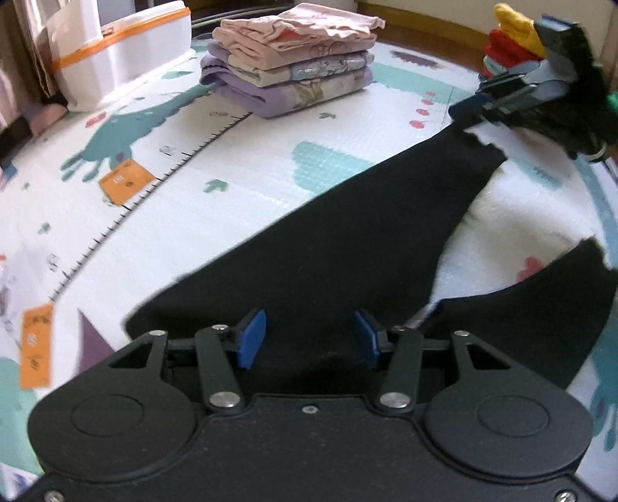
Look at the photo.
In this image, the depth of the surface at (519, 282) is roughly 21 centimeters.
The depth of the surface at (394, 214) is 25 centimeters.
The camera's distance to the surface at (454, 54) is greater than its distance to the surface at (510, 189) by 46 centimeters.
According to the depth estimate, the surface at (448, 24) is 94 centimeters from the camera.
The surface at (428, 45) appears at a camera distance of 79 centimeters.
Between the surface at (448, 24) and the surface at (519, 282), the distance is 141 centimeters.
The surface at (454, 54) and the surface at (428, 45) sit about 10 centimeters from each other.
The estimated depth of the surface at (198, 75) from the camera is 52 centimeters.
